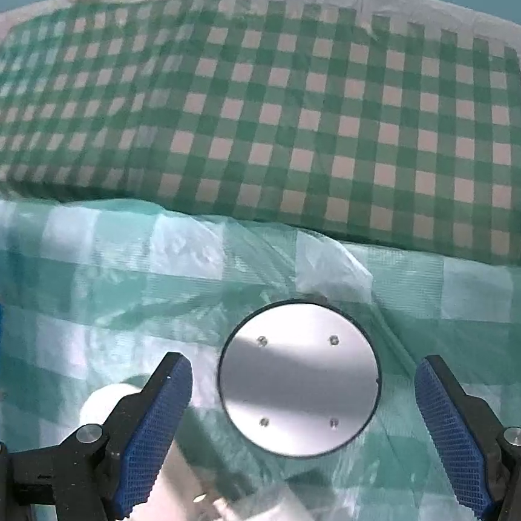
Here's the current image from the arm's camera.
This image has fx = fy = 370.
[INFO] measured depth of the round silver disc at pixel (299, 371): 12.9 cm
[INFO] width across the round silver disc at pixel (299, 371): 5.8 cm
